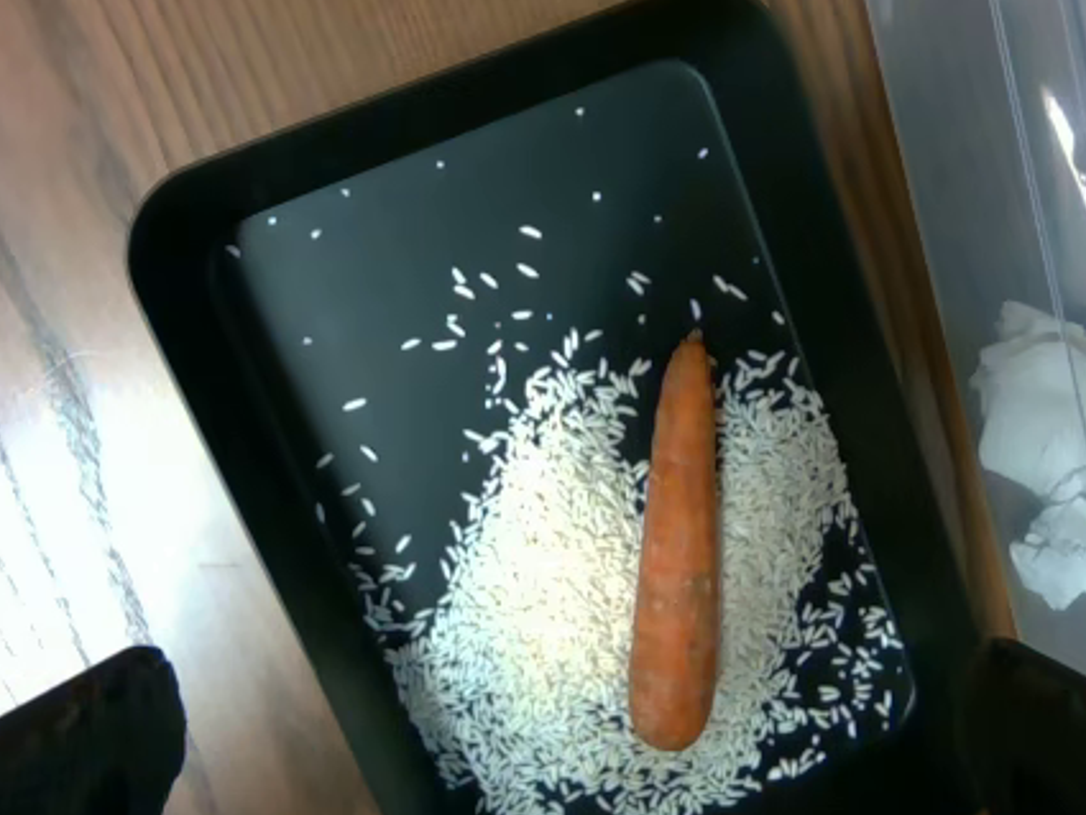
Let's figure out how wide the carrot at 678,576 is. Reply in plain English.
=> 2.2 cm, roughly.
The length of the carrot at 678,576 is what? Reply in plain English.
=> Maybe 12.8 cm.
How far apart, point to point, are the shallow black rectangular tray at 673,52 and the carrot at 678,576? Reply in plain English.
=> About 16.2 cm apart.
